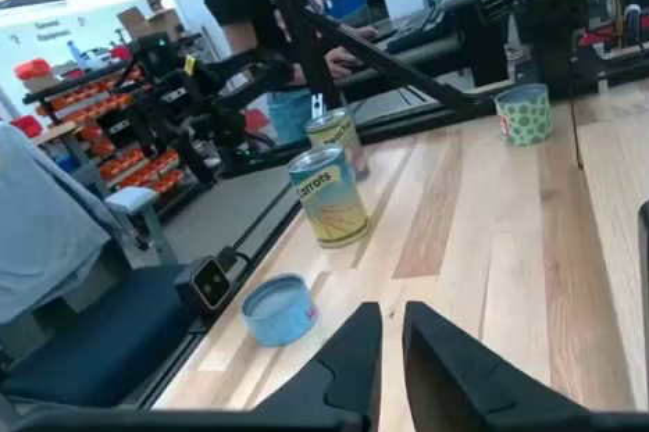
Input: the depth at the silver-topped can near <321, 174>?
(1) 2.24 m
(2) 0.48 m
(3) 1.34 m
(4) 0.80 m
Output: 2
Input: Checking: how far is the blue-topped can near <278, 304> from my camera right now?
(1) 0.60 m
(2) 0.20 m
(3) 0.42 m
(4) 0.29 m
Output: 3
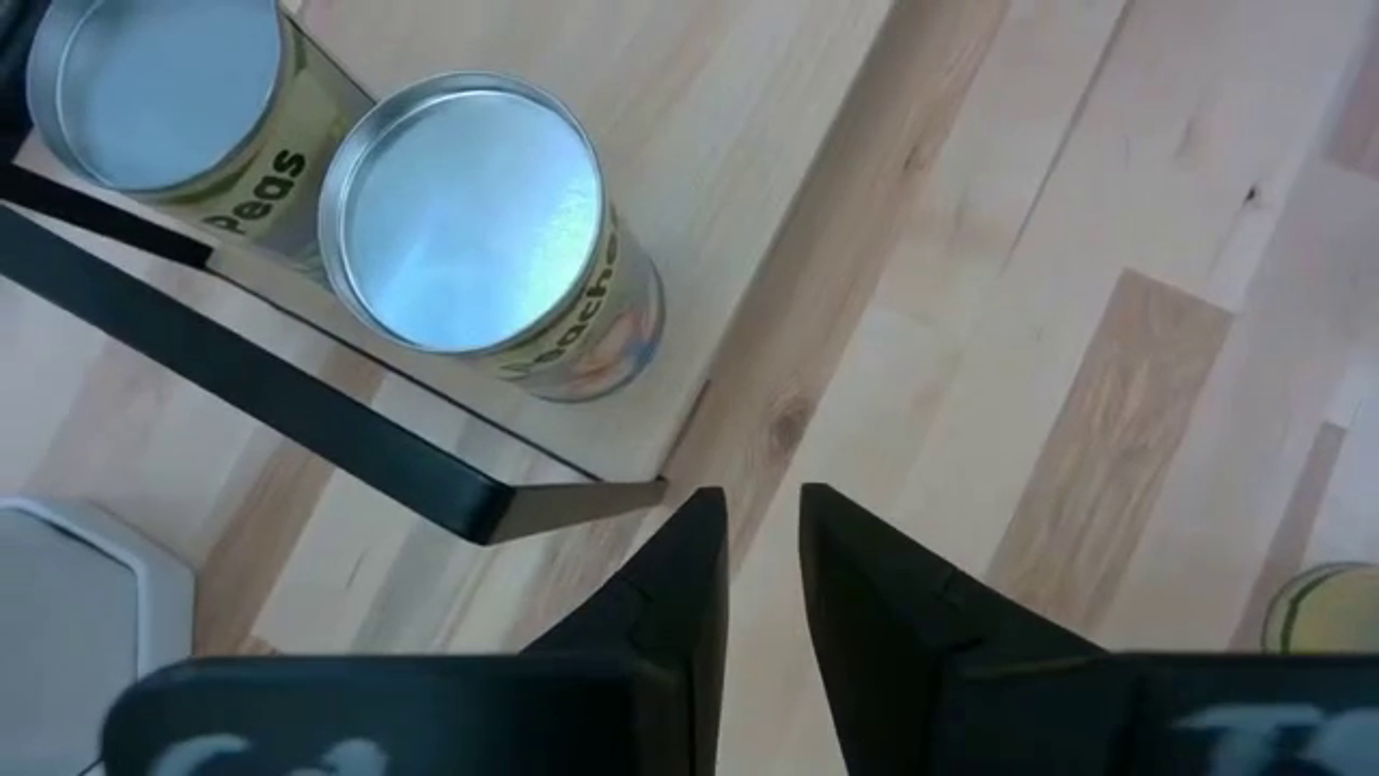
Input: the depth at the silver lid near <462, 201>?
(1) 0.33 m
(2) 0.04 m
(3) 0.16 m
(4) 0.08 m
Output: 3
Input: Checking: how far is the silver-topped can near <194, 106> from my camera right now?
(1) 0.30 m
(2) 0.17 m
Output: 2
